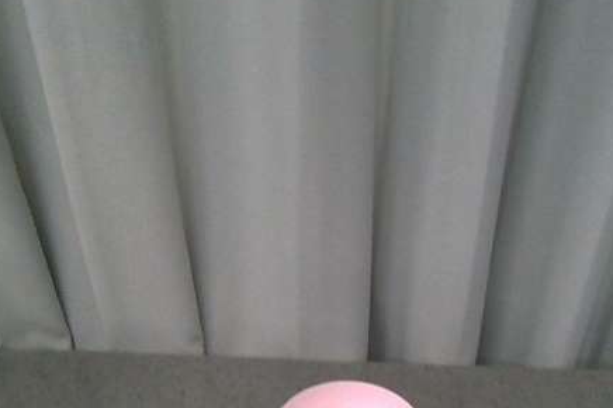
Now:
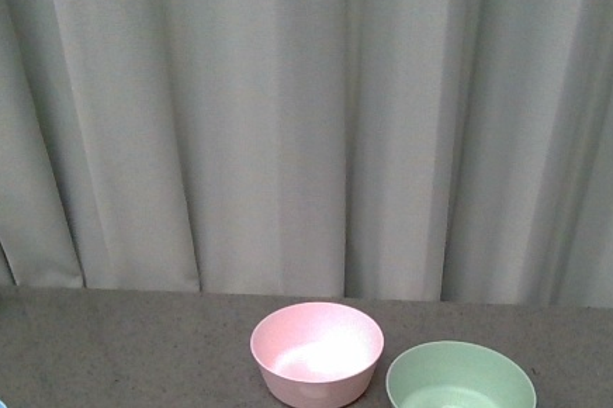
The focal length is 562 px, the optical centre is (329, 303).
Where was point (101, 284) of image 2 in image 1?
[92, 346]
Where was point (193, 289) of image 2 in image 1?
[197, 351]
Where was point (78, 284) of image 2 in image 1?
[65, 346]
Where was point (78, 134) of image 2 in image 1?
[62, 184]
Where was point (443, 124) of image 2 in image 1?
[490, 176]
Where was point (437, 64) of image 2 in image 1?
[488, 108]
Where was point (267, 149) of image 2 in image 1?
[285, 203]
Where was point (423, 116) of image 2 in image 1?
[468, 166]
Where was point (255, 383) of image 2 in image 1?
out of view
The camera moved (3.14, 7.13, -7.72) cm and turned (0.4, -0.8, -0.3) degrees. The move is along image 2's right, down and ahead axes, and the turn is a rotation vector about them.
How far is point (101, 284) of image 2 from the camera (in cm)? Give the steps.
In image 1: (92, 346)
Lens distortion: small
Corrected for the turn = (92, 346) rotated by (-0.4, 0.8, 0.3) degrees = (101, 348)
Shift in y = 348 − 284 = 64 px
Pixels from centre = 348 − 303 = 45 px
Depth = (focal length × move down − pixels from centre × move ahead) / shift = (562 × 7.13 − 45 × (-7.72)) / 64 = (4007.06 − (-347.4)) / 64 = 4354.46 / 64 = 68.0 cm
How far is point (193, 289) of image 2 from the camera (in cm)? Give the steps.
In image 1: (197, 351)
Lens distortion: small
Corrected for the turn = (197, 351) rotated by (-0.4, 0.8, 0.3) degrees = (205, 354)
Shift in y = 354 − 289 = 65 px
Pixels from centre = 354 − 303 = 51 px
Depth = (focal length × move down − pixels from centre × move ahead) / shift = (562 × 7.13 − 51 × (-7.72)) / 65 = (4007.06 − (-393.72)) / 65 = 4400.78 / 65 = 67.7 cm
